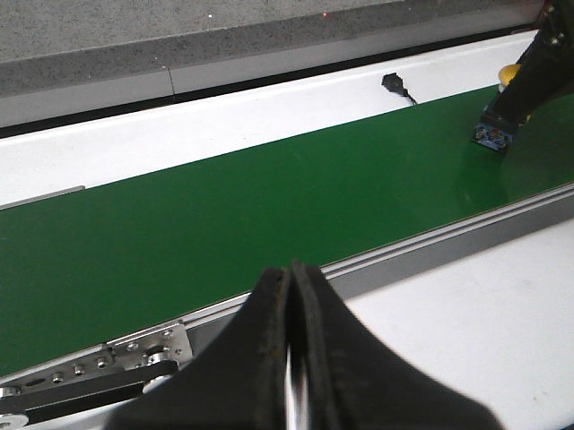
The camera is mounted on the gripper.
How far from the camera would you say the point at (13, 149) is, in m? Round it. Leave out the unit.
0.52
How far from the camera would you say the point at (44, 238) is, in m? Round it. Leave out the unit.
0.36
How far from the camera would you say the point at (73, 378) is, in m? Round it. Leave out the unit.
0.30
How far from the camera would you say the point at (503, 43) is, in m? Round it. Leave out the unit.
0.69
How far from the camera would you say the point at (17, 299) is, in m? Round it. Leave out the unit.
0.32
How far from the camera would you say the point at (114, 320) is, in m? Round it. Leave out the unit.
0.31
